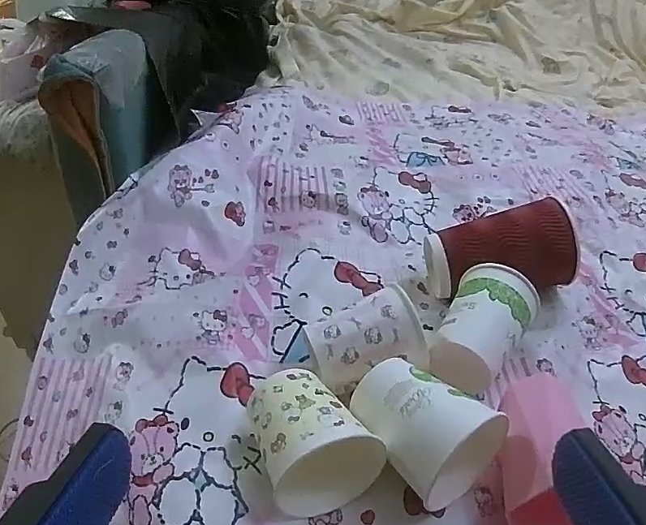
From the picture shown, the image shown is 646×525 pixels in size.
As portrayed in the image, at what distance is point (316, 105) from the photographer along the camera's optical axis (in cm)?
81.0

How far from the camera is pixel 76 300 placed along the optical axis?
0.414m

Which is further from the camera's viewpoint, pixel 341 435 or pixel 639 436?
pixel 639 436

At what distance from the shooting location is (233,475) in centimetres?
28.9

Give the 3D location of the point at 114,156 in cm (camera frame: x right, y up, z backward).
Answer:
(-22.6, 11.6, -50.0)

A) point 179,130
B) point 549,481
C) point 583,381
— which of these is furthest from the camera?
point 179,130

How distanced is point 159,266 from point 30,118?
421 millimetres

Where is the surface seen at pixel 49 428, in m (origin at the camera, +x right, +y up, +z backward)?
(-0.211, -0.123, -0.326)

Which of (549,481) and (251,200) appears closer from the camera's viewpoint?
(549,481)

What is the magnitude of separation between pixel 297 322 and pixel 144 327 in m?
0.127

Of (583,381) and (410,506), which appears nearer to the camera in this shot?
(410,506)

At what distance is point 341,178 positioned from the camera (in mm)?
599

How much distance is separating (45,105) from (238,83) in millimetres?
652

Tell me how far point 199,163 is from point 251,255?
128mm

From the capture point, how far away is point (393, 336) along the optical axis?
325 mm

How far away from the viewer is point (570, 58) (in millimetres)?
1192

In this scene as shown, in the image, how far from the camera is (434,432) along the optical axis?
256 millimetres

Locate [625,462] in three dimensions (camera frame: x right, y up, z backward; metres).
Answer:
(0.218, -0.142, -0.292)

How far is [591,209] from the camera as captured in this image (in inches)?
22.08

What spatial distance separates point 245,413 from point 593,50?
1.444 metres

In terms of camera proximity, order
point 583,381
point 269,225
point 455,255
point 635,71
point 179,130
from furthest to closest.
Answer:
point 635,71 > point 179,130 > point 269,225 > point 455,255 > point 583,381

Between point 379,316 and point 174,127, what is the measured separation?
41.1 centimetres

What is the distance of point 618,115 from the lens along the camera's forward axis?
3.006 feet
